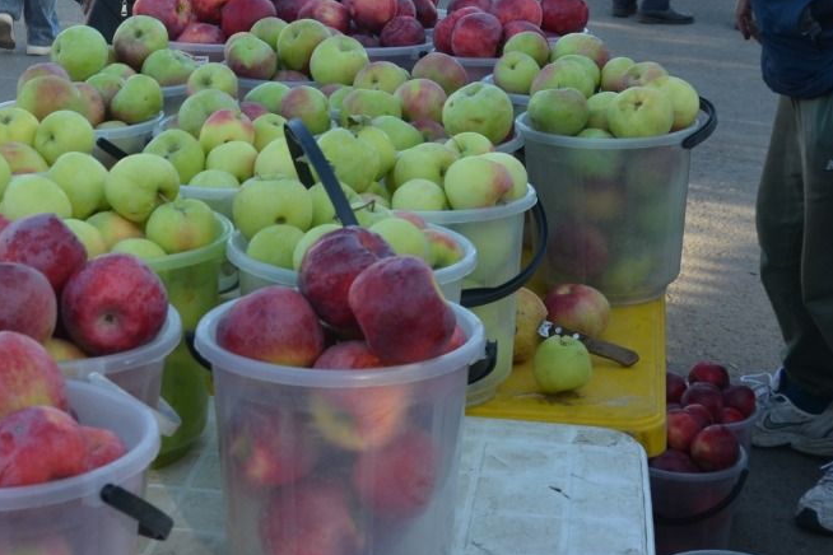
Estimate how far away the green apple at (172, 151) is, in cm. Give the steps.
Opposite edges: (157, 135), (202, 170)
Physical size ≈ 9.6 cm
Size in pixels = √((202 - 157)² + (170 - 135)²) = 57 px
Focal length ≈ 1550 px
Depth = focal length · physical size / size in pixels = 1550 · 9.6 / 57 = 261.1 cm
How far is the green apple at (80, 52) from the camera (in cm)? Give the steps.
Opposite edges: (62, 31), (101, 70)
Physical size ≈ 11.8 cm
Size in pixels = √((101 - 62)² + (70 - 31)²) = 55 px
Depth = focal length · physical size / size in pixels = 1550 · 11.8 / 55 = 332.5 cm
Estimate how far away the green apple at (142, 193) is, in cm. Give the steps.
Opposite edges: (110, 207), (170, 162)
Physical size ≈ 10.9 cm
Size in pixels = √((170 - 110)² + (207 - 162)²) = 75 px
Depth = focal length · physical size / size in pixels = 1550 · 10.9 / 75 = 225.3 cm
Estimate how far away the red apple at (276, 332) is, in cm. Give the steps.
Opposite edges: (216, 333), (324, 333)
Physical size ≈ 12.1 cm
Size in pixels = 324 - 216 = 108 px
Depth = focal length · physical size / size in pixels = 1550 · 12.1 / 108 = 173.7 cm
